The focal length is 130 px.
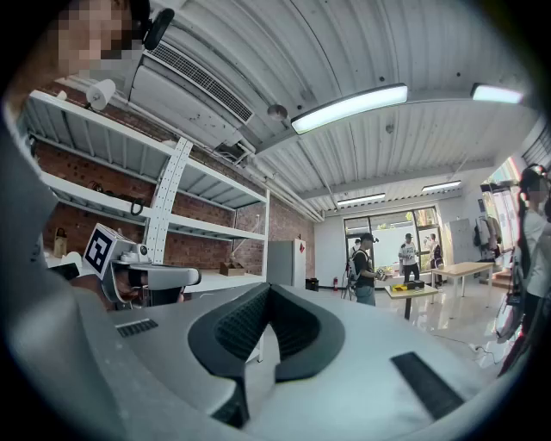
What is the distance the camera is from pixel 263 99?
3.708 ft

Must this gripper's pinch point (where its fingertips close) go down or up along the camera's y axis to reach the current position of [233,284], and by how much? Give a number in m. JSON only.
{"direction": "down", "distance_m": 0.450}

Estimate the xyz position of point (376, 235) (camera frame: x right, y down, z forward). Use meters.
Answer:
(3.485, 0.520, 3.689)

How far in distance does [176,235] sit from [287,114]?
1.564 metres

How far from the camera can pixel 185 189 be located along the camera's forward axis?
117.3 cm

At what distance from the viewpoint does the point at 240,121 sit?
3.878 feet

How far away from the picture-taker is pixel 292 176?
259.1cm

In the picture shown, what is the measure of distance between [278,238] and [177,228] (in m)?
1.926

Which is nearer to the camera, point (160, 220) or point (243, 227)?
point (160, 220)

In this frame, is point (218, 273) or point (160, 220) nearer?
point (160, 220)

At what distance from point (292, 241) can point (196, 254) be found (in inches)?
52.73

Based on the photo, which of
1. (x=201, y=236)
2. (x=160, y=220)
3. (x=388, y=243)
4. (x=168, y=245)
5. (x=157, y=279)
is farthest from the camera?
(x=388, y=243)

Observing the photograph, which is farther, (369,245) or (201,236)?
(369,245)

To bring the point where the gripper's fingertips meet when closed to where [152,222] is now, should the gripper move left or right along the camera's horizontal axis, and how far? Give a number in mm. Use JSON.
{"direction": "left", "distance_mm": 641}

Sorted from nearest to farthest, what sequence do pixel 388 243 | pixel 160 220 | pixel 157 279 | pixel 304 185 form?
1. pixel 157 279
2. pixel 160 220
3. pixel 304 185
4. pixel 388 243

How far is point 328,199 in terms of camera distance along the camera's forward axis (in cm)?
363.2

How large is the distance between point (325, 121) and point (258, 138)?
1003 millimetres

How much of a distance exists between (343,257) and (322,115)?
4267mm

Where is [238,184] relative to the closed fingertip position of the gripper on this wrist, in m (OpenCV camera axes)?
(-0.297, -0.367, 1.004)

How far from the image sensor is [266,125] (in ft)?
4.822

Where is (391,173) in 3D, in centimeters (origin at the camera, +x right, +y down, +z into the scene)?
(249.7, -98.6, 210.1)

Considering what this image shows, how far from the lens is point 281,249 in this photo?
2.077m

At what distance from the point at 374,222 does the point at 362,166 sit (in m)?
2.706

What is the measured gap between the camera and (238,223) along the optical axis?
6.074ft

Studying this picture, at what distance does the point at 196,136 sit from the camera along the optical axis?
1225mm

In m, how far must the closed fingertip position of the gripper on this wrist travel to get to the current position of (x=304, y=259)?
2.271

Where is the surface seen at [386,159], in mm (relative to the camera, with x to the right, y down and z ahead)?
(2044, -1094, 1788)
